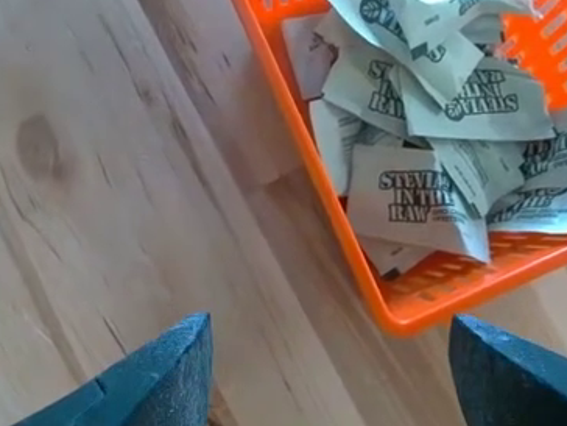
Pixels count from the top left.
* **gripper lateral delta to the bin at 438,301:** right by 3.5cm
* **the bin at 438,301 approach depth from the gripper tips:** 4.2cm
